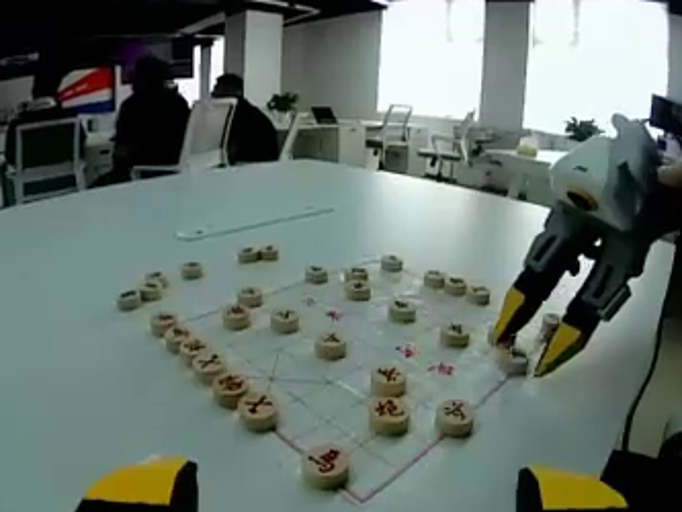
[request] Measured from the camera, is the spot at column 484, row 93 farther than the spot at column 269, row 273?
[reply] yes
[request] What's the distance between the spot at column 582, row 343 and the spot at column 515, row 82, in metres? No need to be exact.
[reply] approx. 4.8 m
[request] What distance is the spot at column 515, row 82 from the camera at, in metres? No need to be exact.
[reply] approx. 4.2 m
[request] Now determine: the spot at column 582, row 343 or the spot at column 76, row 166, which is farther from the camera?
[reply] the spot at column 76, row 166
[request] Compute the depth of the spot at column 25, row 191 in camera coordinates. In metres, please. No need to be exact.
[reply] approx. 2.2 m
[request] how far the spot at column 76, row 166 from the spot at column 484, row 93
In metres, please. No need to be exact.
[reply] approx. 4.2 m
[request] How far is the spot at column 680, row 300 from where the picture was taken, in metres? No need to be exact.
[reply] approx. 2.3 m
